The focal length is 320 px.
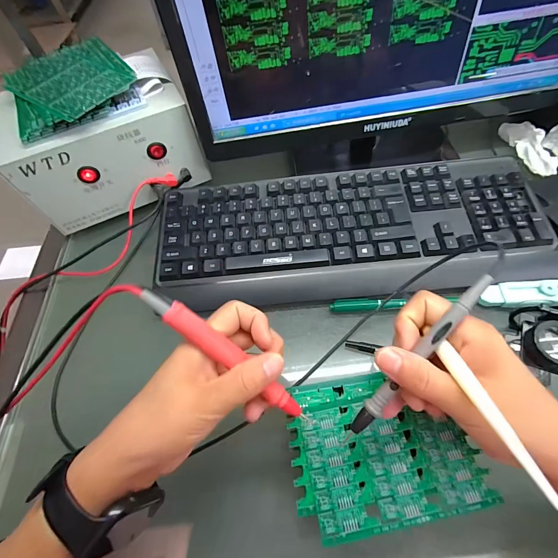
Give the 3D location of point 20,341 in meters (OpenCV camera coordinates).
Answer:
(-0.290, 0.069, 0.369)

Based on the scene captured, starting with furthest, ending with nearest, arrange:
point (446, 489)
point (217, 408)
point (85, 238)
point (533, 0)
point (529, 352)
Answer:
point (85, 238)
point (533, 0)
point (529, 352)
point (446, 489)
point (217, 408)

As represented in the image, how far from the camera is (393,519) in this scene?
22.3cm

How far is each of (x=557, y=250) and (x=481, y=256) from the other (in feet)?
0.267

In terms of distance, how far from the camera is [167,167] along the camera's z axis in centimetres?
40.9

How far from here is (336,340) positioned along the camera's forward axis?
32.4 cm

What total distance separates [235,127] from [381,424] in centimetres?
33.9

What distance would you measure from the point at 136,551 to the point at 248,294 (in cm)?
25.4

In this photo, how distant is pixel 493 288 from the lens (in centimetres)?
32.8

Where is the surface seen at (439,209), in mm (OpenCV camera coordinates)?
(182, -80, 355)

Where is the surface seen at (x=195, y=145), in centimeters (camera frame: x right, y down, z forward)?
(-10.5, -17.0, 40.4)

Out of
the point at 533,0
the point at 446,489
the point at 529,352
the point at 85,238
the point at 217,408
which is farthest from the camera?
the point at 85,238

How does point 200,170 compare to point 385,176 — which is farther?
point 200,170

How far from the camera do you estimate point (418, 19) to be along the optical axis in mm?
302

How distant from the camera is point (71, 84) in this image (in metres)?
0.347

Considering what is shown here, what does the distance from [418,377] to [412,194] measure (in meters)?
0.249

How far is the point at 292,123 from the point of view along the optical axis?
0.369 metres

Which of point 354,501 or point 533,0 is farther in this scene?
point 533,0

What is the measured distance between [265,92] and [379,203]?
0.345 metres

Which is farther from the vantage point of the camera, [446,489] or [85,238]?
[85,238]

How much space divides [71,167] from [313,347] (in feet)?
1.078

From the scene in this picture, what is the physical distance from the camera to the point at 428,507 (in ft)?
0.735

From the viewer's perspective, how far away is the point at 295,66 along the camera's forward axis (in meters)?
0.536
